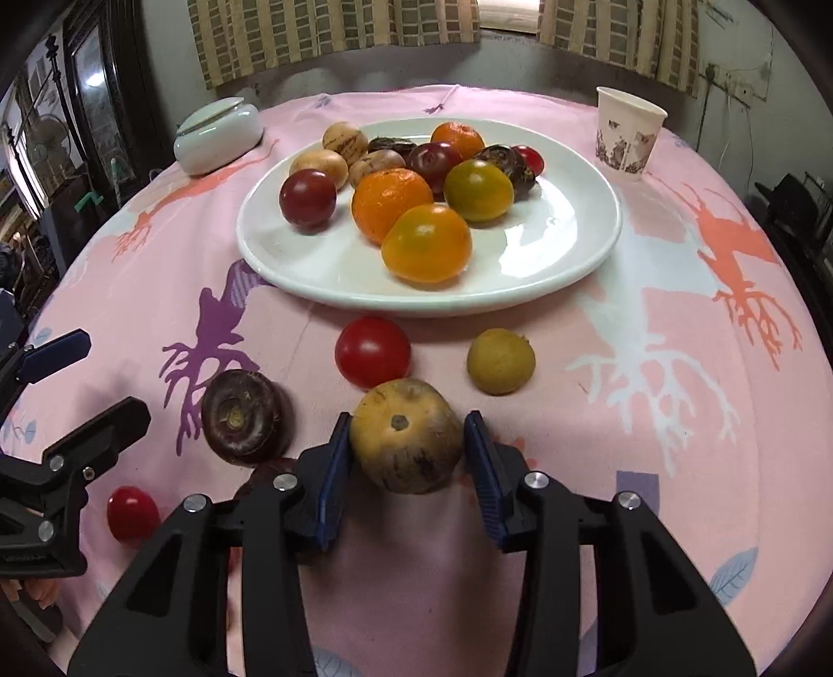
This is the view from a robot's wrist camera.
In this wrist-camera image, is the small yellow-green fruit at x=501, y=361 farther from the camera than the white plate at x=573, y=229 or closer to it?
closer
Is the small yellow-green fruit at x=501, y=361 narrower than a width of 0.6 inches? True or false?
false
Can you tell me if the tan speckled fruit at x=406, y=435 is too wide for a gripper that opens to 2.5 inches? True or false?
false
Which way must the red tomato at x=373, y=352 move to reach the small yellow-green fruit at x=501, y=361, left or right?
right
To reach where the tan speckled fruit at x=406, y=435 sits, must the white plate at x=573, y=229 move closer to the camera or farther from the camera?
closer
Which way in the image, up or down, should the robot move the paper cup to put it at the red tomato at x=373, y=352?
down
To be at the paper cup, must the red tomato at x=373, y=352 go farther from the camera or closer to it?
farther
Where the white plate at x=573, y=229 is the reference, is the red tomato at x=373, y=352 right or left of it in the photo?
left
